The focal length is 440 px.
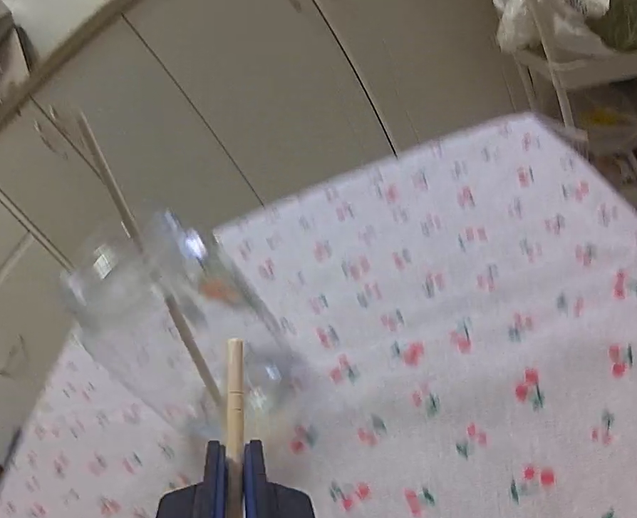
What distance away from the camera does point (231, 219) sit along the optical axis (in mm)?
1208

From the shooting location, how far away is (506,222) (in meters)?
0.26

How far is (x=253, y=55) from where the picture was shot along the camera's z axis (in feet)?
2.95

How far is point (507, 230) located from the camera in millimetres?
254

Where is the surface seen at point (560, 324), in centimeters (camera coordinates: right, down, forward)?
(11.9, 2.5, 19.0)

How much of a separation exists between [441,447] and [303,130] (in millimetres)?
931

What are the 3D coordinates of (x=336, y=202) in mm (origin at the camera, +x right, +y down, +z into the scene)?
(16, -47, 367)

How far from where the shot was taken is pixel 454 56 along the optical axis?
836 mm

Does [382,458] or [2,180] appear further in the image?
[2,180]

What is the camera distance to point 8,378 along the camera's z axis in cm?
101.5

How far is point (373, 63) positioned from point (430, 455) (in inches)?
34.53

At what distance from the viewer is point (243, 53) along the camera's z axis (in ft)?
2.94

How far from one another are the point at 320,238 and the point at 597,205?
0.670 feet

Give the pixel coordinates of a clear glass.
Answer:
(161, 305)

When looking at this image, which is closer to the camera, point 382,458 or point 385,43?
point 382,458

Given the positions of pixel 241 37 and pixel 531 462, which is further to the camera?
pixel 241 37

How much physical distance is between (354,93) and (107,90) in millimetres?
594

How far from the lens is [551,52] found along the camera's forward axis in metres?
0.59
